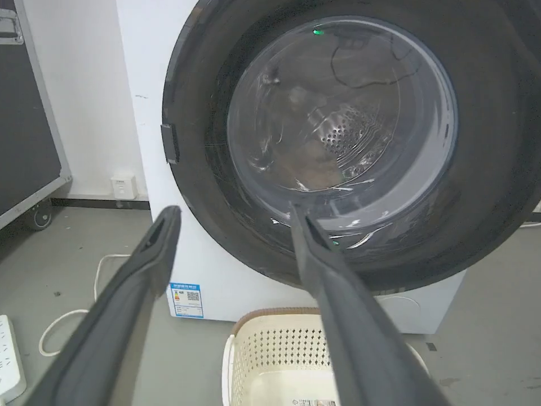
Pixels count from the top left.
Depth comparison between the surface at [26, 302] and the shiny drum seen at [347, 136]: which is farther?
The surface at [26, 302] is the farther one.
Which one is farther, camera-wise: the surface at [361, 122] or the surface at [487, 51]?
The surface at [361, 122] is the more distant one.
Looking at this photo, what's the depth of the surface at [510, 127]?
37.5 centimetres or so.
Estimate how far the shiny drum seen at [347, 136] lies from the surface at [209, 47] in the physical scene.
roughly 26.2 centimetres
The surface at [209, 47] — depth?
36.0 centimetres from the camera.
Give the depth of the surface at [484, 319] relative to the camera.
Roughly 73.2 centimetres.
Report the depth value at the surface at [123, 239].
96.4 centimetres from the camera.
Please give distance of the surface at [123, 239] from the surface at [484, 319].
About 111.3 centimetres apart.
